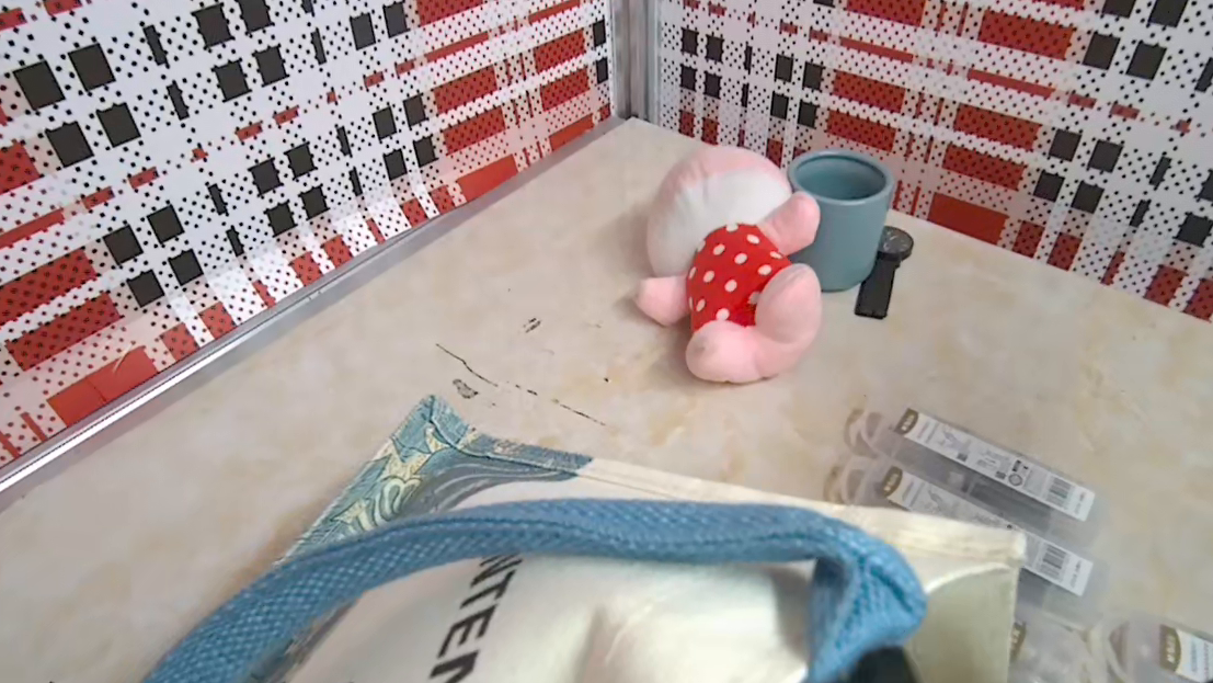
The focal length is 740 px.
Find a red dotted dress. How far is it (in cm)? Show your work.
Location: (734, 266)
Endpoints: (705, 323), (759, 231)
Apparent span = sqrt((759 - 705)**2 + (323 - 231)**2) = 107 px
Real span ~ 6.7 cm
Distance from the camera = focal length * real span / apparent span = 740 * 6.7 / 107 = 46.3 cm
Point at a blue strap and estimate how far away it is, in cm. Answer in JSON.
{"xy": [866, 600], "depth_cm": 11.1}
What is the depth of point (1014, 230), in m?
0.652
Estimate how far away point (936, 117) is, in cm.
64.0
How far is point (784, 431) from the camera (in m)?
0.471
